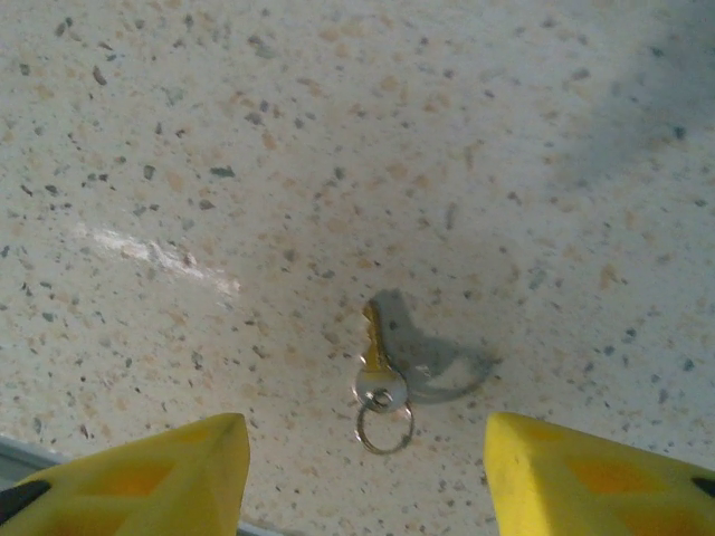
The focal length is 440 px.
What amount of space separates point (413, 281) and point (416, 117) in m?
0.038

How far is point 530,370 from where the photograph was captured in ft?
0.372

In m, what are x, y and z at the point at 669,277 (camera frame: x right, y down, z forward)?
(0.075, 0.001, 0.105)

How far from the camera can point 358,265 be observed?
0.353ft

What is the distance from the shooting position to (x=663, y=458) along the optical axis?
6.9cm

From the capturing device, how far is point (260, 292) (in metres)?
0.111

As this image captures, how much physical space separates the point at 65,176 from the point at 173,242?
30 millimetres

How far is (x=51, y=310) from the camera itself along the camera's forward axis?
0.115 m

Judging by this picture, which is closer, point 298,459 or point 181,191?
point 181,191

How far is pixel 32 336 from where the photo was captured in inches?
4.64

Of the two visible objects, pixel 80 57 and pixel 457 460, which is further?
pixel 457 460

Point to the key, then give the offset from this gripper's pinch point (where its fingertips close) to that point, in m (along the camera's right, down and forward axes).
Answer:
(378, 363), offset (0.004, -0.011, 0.021)

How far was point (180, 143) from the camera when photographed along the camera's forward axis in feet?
0.332

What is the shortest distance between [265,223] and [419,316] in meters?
0.045

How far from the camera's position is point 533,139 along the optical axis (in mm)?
97

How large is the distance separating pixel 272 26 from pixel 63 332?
0.313 feet

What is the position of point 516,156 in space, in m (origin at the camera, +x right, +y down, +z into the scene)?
(0.036, -0.026, 0.099)

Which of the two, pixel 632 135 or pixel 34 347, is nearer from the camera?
pixel 632 135
